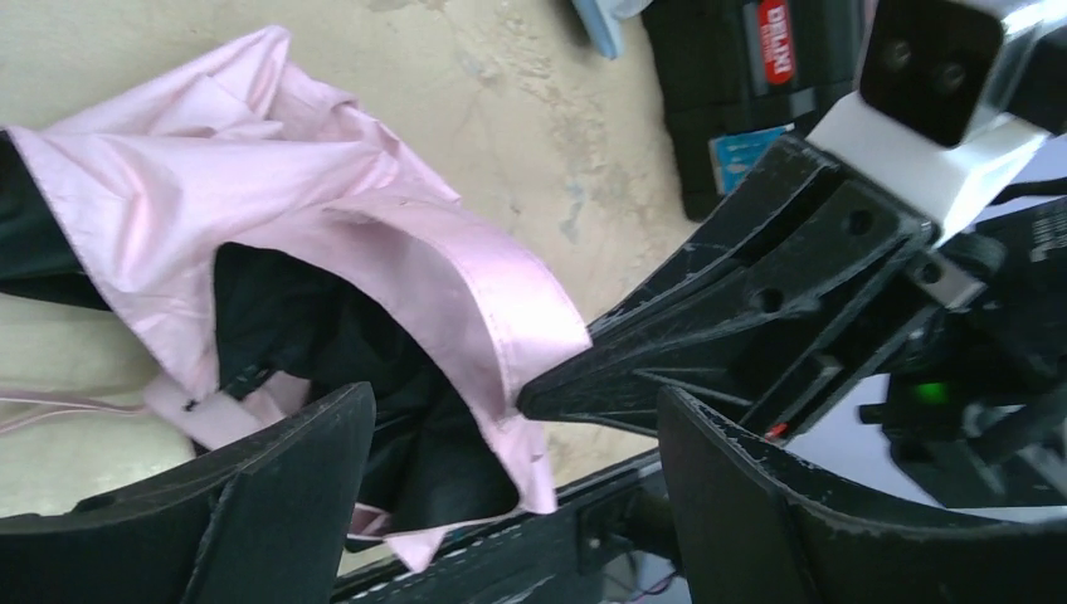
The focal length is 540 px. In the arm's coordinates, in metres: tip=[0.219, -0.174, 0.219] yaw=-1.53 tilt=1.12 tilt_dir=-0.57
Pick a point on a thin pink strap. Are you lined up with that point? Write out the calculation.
Thin pink strap: at (68, 403)
Where the gripper would land if lowered vertically: (263, 353)
Offset right in the image ≈ -0.060 m
Offset up in the image ≈ -0.022 m
Image right, in the arm's axes = (cos(yaw), sin(yaw)) = (cos(-1.53), sin(-1.53)) = (0.041, -0.999)
Image up, in the arm's axes = (-sin(yaw), cos(yaw)) = (0.999, 0.041)
Move = offset right · image right + offset up · image up = -0.060 · (0.041, -0.999) + (-0.022) · (0.999, 0.041) = (-0.024, 0.059) m
New position = tip + move = (0.219, -0.174) + (-0.024, 0.059) = (0.195, -0.115) m
Distance to move = √((-0.024)² + 0.059²) = 0.064 m
Lined up (within 0.02 m)? 0.064 ≥ 0.02, so no
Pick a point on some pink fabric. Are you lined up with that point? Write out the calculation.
Pink fabric: at (234, 145)
Where the gripper would land if lowered vertically: (263, 353)
Offset right in the image ≈ -0.015 m
Offset up in the image ≈ 0.091 m
Image right, in the arm's axes = (cos(yaw), sin(yaw)) = (cos(-1.53), sin(-1.53)) = (0.041, -0.999)
Image up, in the arm's axes = (-sin(yaw), cos(yaw)) = (0.999, 0.041)
Move = offset right · image right + offset up · image up = -0.015 · (0.041, -0.999) + 0.091 · (0.999, 0.041) = (0.090, 0.019) m
New position = tip + move = (0.219, -0.174) + (0.090, 0.019) = (0.309, -0.155) m
Distance to move = √(0.090² + 0.019²) = 0.092 m
Lined up (within 0.02 m)? 0.092 ≥ 0.02, so no
